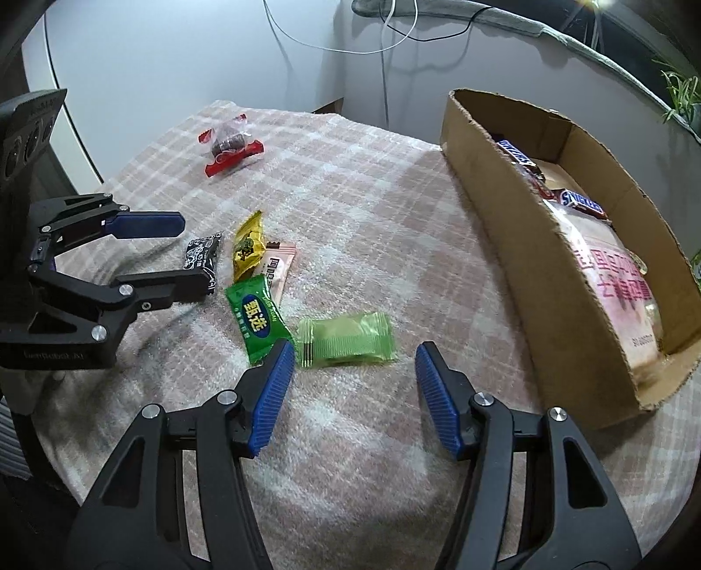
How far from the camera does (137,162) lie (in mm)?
247

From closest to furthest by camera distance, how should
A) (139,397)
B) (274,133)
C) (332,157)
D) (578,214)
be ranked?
1. (139,397)
2. (578,214)
3. (332,157)
4. (274,133)

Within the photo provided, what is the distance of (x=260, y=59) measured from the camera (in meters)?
0.362

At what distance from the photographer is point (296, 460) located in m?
0.094

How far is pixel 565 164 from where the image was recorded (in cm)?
21.0

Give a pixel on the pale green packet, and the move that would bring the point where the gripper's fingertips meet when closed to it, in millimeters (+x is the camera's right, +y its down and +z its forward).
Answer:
[345,339], offset (-4, -8, -7)

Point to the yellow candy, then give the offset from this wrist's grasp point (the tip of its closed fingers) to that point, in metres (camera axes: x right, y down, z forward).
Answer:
(247, 245), offset (-0.061, -0.054, 0.016)

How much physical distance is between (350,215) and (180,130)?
1.014 ft

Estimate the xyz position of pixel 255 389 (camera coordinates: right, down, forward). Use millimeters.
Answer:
(-32, 37, 80)

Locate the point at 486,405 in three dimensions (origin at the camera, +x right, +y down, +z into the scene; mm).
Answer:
(42, 40, 70)

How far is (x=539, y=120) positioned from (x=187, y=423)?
0.343 meters

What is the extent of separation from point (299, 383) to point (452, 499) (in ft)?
0.294

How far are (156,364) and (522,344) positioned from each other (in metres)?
0.201

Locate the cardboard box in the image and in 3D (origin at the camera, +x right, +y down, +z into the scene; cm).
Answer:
(517, 245), at (8.6, -1.6, 12.2)

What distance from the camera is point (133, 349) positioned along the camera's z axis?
0.118 meters

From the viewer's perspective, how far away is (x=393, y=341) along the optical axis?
127mm

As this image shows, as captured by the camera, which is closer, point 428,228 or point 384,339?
point 384,339

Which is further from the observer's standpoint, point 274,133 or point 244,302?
point 274,133

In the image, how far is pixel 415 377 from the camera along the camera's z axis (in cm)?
11.6

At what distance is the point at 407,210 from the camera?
0.580 ft

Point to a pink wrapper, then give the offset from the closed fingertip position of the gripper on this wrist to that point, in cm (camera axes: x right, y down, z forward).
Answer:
(277, 267), offset (-4.2, -4.2, 1.8)
